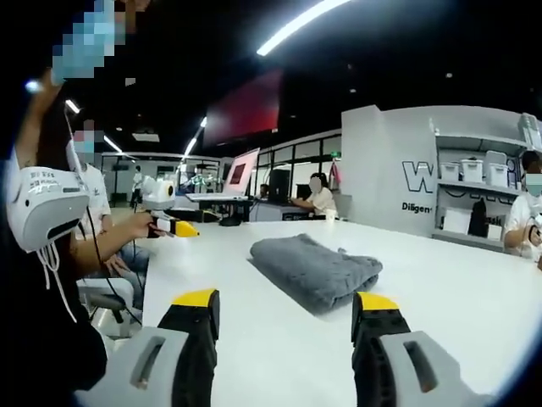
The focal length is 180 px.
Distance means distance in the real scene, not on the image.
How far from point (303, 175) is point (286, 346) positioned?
15.112 feet

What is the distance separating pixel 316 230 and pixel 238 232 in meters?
0.38

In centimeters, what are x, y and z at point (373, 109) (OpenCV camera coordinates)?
(157.7, -173.8, 236.6)

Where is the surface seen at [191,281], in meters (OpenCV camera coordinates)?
(-0.156, 0.120, 0.271)

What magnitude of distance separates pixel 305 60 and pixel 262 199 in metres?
2.46

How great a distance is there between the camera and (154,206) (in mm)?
315

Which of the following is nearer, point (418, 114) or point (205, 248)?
point (205, 248)

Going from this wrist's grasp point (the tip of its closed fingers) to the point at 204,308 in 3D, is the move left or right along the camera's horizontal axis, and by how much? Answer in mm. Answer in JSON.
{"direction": "left", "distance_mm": 52}

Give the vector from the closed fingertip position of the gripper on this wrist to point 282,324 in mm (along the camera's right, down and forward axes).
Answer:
(-9, 84, 66)

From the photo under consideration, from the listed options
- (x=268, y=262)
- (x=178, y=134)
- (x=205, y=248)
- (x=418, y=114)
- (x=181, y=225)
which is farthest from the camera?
(x=178, y=134)

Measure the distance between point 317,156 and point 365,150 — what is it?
1.73 meters

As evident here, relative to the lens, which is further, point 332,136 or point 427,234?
point 332,136

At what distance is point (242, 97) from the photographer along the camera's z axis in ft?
2.64

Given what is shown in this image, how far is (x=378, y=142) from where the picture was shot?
7.861 feet

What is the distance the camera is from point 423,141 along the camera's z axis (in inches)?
74.77

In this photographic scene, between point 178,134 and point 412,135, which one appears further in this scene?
point 178,134

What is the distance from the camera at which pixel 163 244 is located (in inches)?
16.67

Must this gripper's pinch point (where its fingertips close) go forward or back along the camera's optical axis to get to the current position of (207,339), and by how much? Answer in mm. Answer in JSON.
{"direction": "back", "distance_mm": 67}

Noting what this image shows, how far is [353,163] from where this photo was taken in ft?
9.04

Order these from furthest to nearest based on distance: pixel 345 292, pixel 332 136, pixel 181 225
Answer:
pixel 332 136 > pixel 181 225 > pixel 345 292

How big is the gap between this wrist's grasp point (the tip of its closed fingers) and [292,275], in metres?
0.16

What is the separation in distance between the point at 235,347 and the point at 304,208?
2.52 metres

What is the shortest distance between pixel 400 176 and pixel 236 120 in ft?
8.27

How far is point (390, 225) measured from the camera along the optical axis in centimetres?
241.1

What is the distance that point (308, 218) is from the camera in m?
2.68

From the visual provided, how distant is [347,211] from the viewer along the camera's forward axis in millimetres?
2630

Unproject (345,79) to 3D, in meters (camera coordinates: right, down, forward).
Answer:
(0.948, -1.936, 1.942)
